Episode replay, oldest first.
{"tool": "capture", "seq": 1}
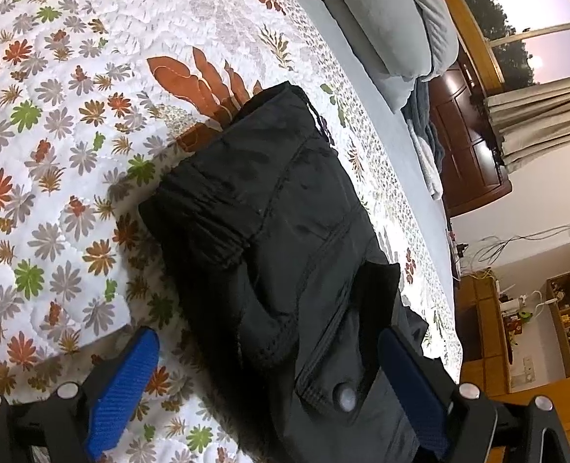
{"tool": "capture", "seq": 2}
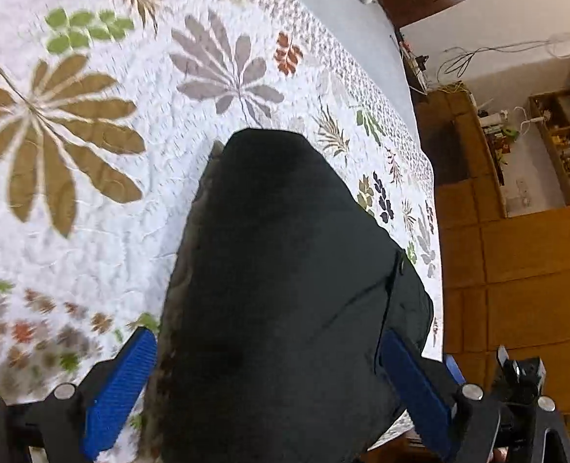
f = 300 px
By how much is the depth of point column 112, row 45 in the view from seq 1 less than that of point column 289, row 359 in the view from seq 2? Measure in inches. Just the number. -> 1.8
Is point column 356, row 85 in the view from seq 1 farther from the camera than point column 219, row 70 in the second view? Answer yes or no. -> Yes.
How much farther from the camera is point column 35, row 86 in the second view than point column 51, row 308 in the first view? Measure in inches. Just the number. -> 1.8
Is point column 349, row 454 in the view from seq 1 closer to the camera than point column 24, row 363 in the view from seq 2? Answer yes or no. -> No.
